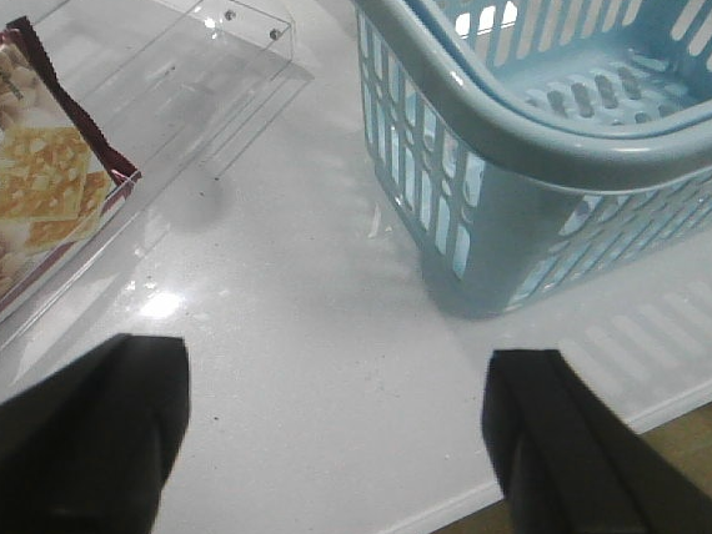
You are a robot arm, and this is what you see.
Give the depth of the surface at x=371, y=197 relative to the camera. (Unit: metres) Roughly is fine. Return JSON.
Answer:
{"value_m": 0.42}
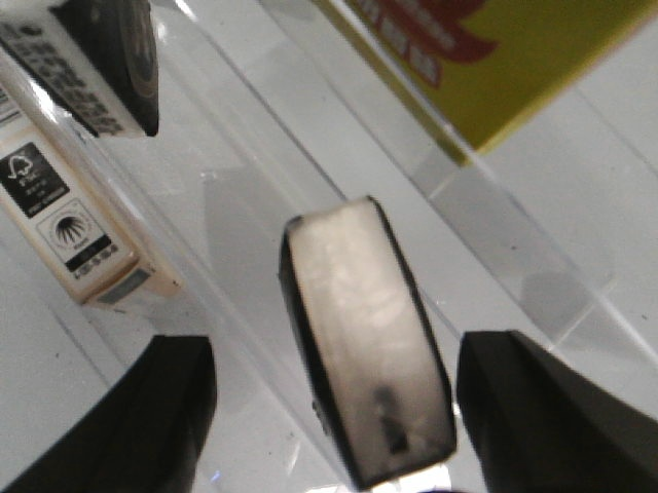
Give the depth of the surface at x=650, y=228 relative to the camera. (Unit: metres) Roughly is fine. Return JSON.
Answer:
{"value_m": 0.29}
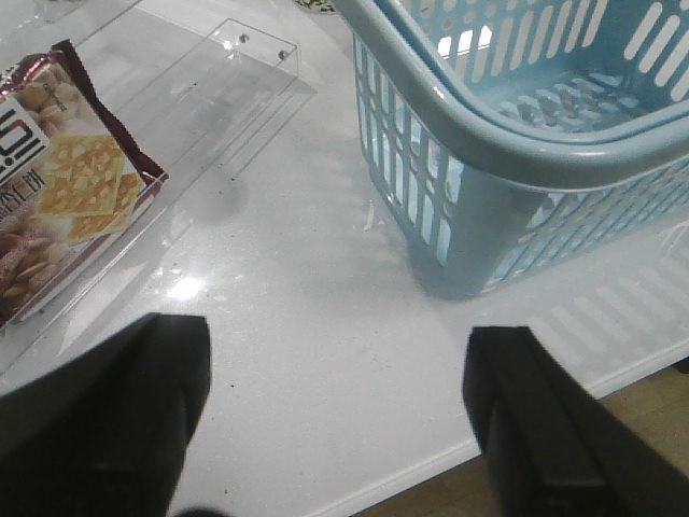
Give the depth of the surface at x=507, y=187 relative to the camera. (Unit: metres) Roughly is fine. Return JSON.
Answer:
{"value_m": 0.24}
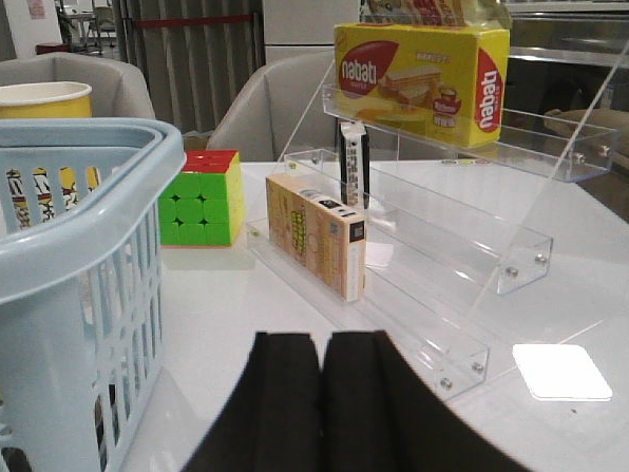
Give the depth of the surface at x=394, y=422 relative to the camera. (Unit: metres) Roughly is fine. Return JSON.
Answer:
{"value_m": 0.08}
